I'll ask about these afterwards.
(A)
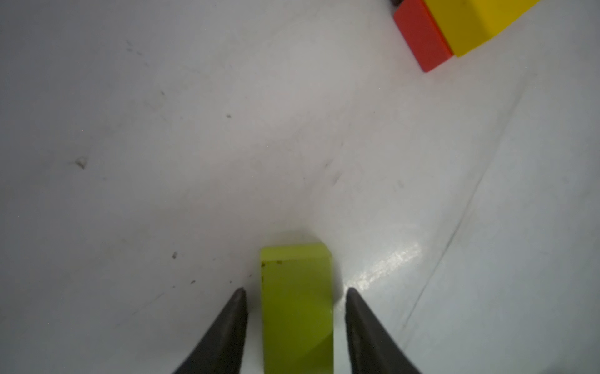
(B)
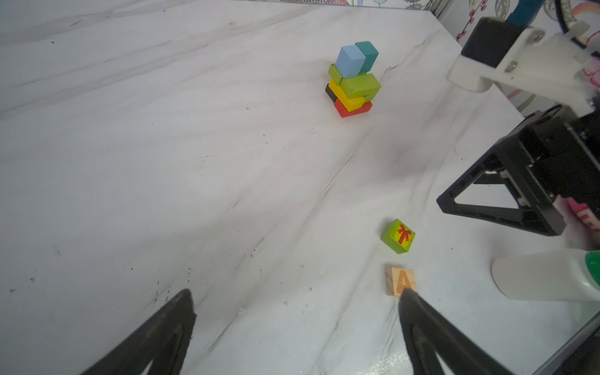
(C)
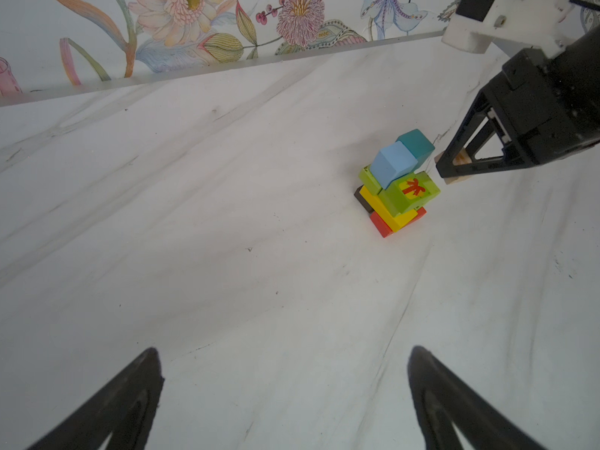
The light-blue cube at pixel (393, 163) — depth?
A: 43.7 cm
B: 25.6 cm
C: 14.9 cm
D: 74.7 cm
B
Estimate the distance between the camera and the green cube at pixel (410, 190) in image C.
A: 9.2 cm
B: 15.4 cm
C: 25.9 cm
C
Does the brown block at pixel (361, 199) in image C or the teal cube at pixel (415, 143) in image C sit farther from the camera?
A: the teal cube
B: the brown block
B
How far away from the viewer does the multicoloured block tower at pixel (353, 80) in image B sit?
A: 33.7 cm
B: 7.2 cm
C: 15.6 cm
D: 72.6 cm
A
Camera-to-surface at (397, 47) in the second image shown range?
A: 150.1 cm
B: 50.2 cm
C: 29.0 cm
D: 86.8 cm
B
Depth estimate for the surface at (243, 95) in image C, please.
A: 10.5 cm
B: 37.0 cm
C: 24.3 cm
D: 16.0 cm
B
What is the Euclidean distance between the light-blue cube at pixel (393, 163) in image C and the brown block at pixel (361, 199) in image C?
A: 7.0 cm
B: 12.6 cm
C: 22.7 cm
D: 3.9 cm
A
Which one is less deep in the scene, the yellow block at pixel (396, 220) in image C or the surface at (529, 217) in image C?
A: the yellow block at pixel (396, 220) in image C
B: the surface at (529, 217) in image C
A
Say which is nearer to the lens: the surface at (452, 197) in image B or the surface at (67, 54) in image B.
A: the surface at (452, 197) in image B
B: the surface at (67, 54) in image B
A
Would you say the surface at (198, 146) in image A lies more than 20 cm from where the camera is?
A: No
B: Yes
A
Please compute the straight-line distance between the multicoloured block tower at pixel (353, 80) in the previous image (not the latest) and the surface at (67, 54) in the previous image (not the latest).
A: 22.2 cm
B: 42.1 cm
B
